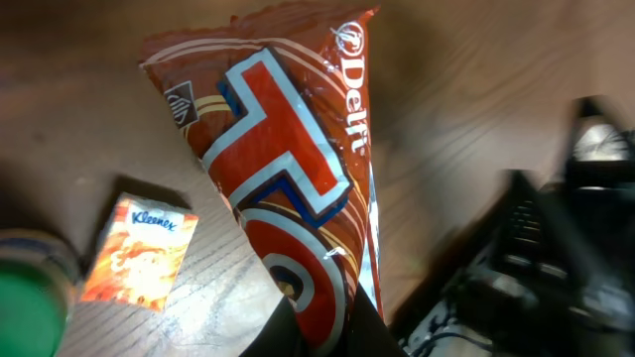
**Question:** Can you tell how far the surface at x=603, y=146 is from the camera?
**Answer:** 9.6 inches.

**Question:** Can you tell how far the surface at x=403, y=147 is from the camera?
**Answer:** 14.8 inches.

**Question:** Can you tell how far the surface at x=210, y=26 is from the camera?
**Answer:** 9.7 inches.

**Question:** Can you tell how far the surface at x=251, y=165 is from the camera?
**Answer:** 2.6 inches.

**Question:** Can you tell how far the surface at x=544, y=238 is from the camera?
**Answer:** 7.5 inches.

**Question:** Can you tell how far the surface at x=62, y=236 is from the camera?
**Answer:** 8.4 inches.

